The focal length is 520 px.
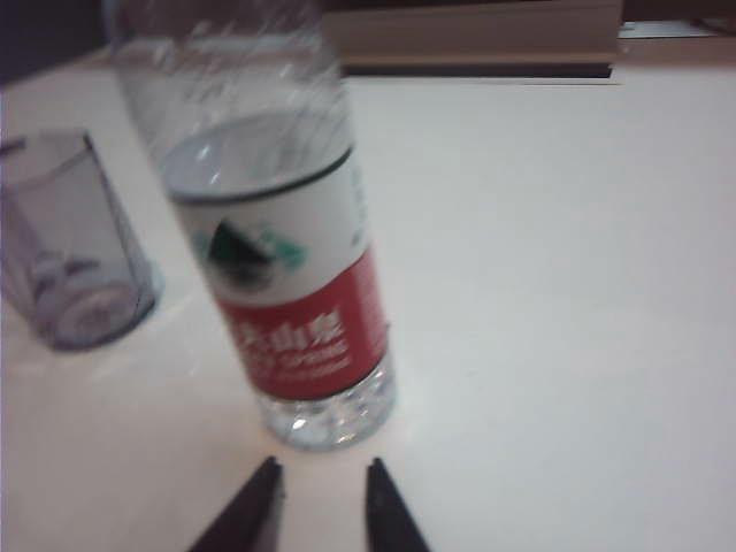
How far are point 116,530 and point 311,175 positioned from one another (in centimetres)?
16.1

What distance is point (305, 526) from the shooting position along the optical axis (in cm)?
19.5

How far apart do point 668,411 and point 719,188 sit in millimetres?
201

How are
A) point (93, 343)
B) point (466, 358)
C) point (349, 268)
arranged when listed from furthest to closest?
point (93, 343)
point (466, 358)
point (349, 268)

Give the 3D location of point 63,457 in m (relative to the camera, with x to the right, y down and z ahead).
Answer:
(-0.139, 0.082, 0.235)

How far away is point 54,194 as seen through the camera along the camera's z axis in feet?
0.789

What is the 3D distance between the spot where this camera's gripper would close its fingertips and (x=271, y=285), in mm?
76

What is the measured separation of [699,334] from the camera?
24.8 cm

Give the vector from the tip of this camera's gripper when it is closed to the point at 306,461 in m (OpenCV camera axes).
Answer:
(-0.019, 0.041, 0.122)

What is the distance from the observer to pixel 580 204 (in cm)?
35.1

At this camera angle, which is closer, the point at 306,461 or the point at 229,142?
the point at 229,142

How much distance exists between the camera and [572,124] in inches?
17.75

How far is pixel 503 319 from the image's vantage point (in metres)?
0.272

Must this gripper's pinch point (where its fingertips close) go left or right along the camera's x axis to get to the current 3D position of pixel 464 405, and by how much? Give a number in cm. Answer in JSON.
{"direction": "right", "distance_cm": 4.8}

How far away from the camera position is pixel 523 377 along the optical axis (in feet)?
0.786

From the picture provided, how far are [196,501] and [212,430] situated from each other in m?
0.034

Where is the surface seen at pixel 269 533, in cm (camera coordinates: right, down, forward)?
(-1.8, 4.5, 9.1)

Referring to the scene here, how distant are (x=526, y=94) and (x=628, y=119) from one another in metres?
0.109

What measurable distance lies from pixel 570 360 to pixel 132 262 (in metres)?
0.236

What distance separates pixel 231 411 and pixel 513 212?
221mm

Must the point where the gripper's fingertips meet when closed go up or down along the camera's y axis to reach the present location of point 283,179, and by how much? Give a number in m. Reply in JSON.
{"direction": "up", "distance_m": 0.063}

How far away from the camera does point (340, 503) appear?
0.660 feet

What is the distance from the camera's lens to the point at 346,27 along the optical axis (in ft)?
2.289

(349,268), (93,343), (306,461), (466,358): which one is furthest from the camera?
(93,343)

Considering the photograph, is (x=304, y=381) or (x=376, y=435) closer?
(x=304, y=381)

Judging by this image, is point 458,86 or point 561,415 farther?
point 458,86

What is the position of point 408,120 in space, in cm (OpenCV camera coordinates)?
(3.3, -15.0, 50.9)
